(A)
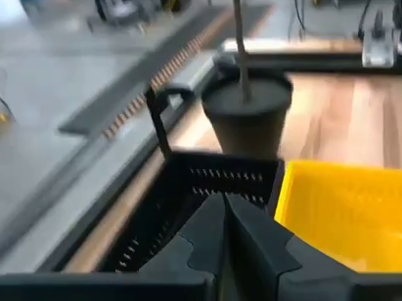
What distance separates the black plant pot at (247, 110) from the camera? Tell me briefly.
It's 15.5 inches away.
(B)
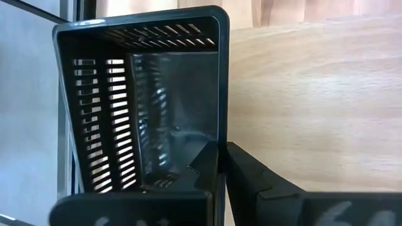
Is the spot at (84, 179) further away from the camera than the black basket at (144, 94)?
No
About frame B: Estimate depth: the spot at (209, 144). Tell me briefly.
4.0 inches from the camera.
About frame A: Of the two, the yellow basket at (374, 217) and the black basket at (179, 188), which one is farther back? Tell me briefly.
The black basket is the farther one.
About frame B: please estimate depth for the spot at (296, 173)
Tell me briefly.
Estimated at 6.9 inches.
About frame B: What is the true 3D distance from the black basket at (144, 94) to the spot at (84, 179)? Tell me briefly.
Straight line: 3.1 inches.
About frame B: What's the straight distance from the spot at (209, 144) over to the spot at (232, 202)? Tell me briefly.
Roughly 1.1 inches.
